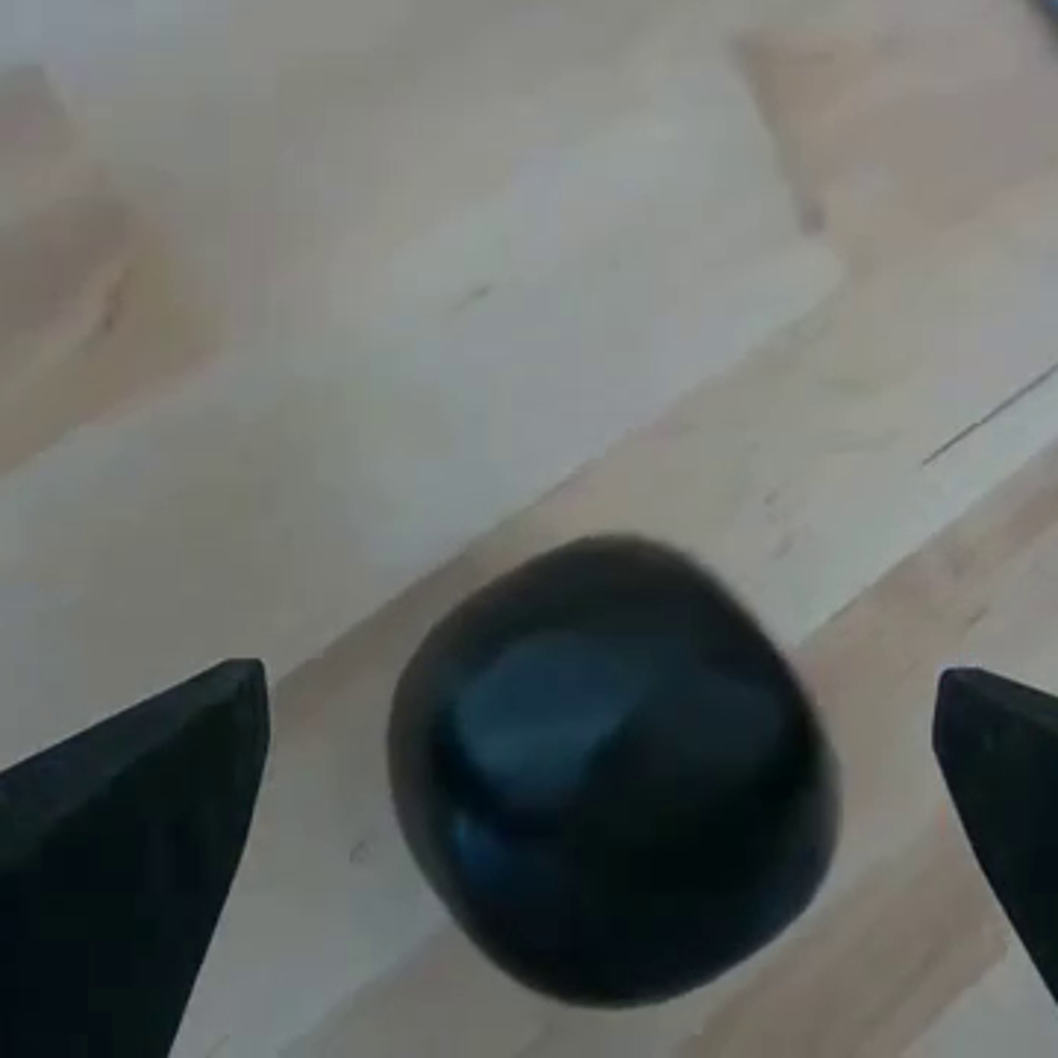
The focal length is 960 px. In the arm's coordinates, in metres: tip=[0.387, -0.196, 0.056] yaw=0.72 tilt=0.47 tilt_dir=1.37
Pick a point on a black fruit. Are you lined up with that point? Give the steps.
Black fruit: pixel (612, 768)
Spot straight below the gripper: (607, 704)
Offset right in the picture: about -0.002 m
Offset up in the picture: about -0.006 m
Picture right, in the arm's axes = (cos(yaw), sin(yaw)) = (cos(0.72), sin(0.72)) = (0.752, 0.659)
Picture up, in the arm's axes = (-sin(yaw), cos(yaw)) = (-0.659, 0.752)
Move = offset right * picture right + offset up * picture up = -0.002 * (0.752, 0.659) + (-0.006) * (-0.659, 0.752) = (0.002, -0.006) m
New position = tip + move = (0.387, -0.196) + (0.002, -0.006) = (0.389, -0.202) m
Distance to move = sqrt(0.002^2 + (-0.006)^2) = 0.006 m
Lined up (within 0.02 m)? 0.006 < 0.02, so yes
